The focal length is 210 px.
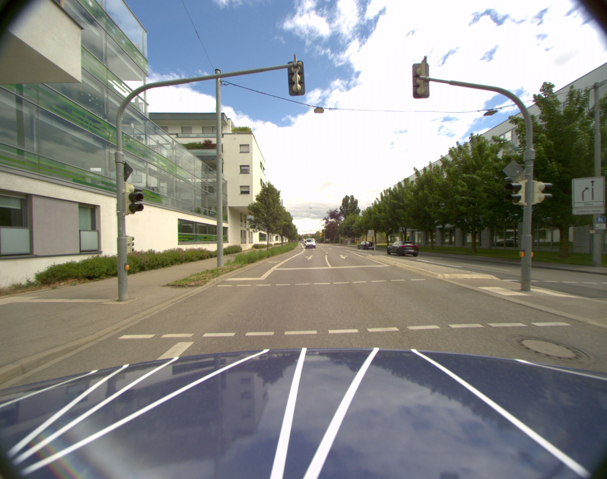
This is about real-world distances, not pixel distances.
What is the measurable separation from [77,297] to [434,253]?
2793 cm

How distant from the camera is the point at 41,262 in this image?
8.12 meters

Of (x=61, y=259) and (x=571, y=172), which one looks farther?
(x=571, y=172)

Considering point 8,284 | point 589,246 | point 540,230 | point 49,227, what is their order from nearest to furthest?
point 8,284
point 49,227
point 589,246
point 540,230

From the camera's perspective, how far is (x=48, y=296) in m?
6.72

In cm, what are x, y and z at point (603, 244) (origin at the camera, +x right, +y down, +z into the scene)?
(2478, 19, 1766)

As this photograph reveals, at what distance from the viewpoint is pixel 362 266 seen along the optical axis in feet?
41.2

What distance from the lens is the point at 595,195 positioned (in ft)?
37.4

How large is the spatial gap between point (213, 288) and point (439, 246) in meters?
35.7

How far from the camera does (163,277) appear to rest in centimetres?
1041

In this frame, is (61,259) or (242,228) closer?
(61,259)

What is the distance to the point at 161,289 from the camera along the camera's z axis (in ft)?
25.2

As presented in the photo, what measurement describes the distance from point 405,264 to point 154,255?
1434cm

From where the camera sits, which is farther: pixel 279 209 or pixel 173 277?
pixel 279 209

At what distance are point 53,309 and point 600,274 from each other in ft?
67.1

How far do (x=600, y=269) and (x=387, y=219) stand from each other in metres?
29.9

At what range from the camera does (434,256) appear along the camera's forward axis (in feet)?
67.2

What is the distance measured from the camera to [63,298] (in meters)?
6.43

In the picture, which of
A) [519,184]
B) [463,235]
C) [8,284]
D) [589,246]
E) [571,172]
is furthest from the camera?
[463,235]

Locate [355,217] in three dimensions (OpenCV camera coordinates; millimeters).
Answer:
(16697, -8044, 69464)

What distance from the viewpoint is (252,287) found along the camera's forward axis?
7.91 metres

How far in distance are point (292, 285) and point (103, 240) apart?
10.1 meters

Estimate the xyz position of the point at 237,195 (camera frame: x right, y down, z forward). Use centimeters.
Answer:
(-927, -630, 2921)
